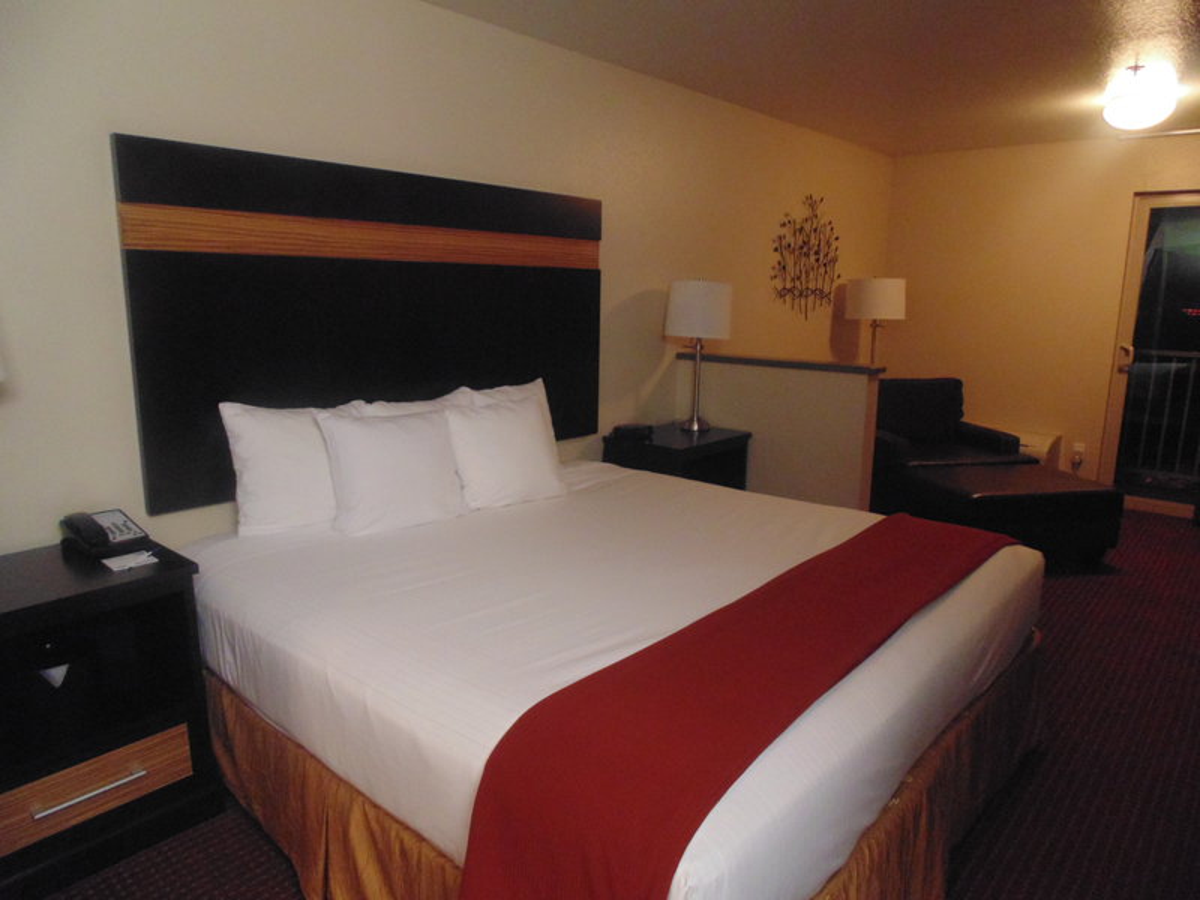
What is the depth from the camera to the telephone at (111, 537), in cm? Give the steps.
Edge pixels: (62, 541), (147, 532)
Physical size across the line of sight ≈ 23.9 cm
Apparent size = √((147 - 62)² + (541 - 532)²) = 85 px
Focal length ≈ 760 px
Distance = focal length · physical size / apparent size = 760 · 23.9 / 85 = 213.7 cm
